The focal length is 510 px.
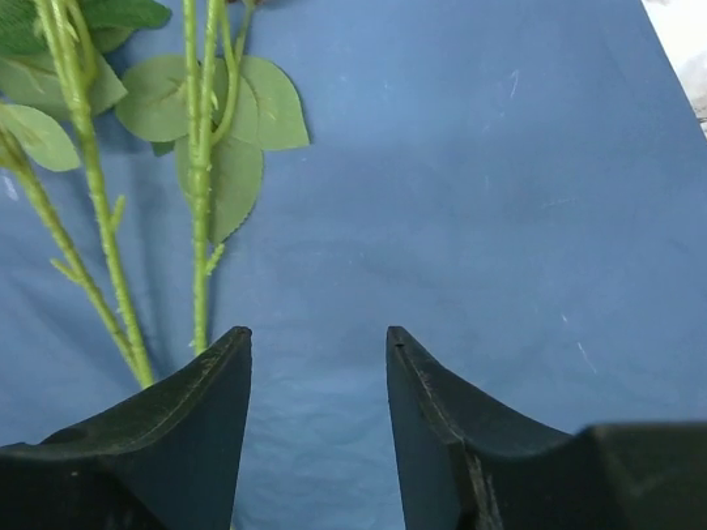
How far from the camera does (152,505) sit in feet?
0.224

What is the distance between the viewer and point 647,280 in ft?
0.695

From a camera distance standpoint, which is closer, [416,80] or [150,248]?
[416,80]

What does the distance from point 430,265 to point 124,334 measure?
0.134 m

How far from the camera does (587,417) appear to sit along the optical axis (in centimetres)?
23.6

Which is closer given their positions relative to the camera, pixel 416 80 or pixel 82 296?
pixel 416 80

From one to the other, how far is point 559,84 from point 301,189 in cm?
10.3

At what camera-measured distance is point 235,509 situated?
0.261 meters

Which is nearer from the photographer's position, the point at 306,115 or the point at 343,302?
the point at 306,115

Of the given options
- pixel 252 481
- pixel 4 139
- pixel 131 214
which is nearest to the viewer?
pixel 4 139

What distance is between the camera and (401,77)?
0.186 meters

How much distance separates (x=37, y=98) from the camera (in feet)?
0.546

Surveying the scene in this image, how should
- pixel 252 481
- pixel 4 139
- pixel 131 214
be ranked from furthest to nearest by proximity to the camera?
1. pixel 252 481
2. pixel 131 214
3. pixel 4 139

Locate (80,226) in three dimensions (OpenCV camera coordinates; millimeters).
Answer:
(-113, -16, 208)

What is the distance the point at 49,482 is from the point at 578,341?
0.710 ft

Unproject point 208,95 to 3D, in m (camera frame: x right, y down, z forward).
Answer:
(-0.051, -0.059, 0.178)

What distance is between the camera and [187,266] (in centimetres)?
21.3

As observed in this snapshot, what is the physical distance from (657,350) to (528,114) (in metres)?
0.119

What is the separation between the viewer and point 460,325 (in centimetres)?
22.1

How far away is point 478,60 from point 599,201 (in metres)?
0.072

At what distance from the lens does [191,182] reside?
190mm

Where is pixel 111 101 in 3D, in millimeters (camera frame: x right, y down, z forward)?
(-84, -57, 175)

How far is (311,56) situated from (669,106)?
131 millimetres
